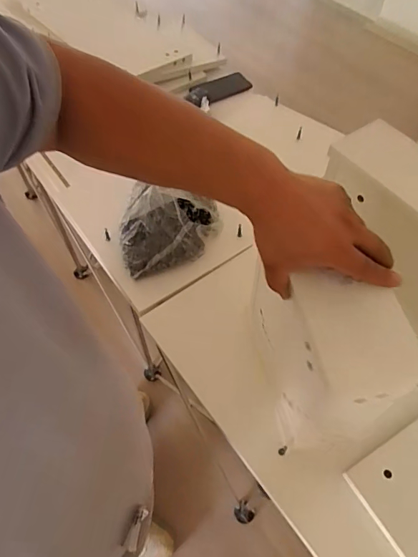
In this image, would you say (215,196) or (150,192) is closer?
(215,196)

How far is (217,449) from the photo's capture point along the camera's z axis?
1.420m

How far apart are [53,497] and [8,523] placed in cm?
5.1

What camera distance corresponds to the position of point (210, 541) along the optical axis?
1277mm

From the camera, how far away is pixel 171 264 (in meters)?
0.819

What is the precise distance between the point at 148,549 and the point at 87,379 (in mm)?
1119

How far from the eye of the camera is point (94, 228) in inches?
38.76

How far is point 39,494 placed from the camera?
1.030 ft

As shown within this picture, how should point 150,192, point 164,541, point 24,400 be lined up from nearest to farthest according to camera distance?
point 24,400 → point 150,192 → point 164,541

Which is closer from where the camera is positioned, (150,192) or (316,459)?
(316,459)

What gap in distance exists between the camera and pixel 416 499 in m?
0.592

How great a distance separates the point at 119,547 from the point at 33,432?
7.63 inches

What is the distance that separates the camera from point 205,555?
125.3cm

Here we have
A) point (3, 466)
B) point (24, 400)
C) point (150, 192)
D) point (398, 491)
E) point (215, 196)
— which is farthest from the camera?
point (150, 192)

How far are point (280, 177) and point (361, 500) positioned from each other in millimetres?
466

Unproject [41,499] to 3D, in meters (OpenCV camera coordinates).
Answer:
(-0.125, 0.165, 0.317)

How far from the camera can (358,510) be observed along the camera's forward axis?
1.927 feet

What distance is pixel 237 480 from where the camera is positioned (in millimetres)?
1364

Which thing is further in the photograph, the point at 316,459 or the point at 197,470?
the point at 197,470

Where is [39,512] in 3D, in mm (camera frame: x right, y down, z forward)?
(-125, 173, 313)

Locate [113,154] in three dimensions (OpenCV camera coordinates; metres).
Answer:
(-0.099, -0.128, 0.439)

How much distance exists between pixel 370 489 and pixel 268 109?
0.897m

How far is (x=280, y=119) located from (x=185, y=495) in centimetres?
115.9
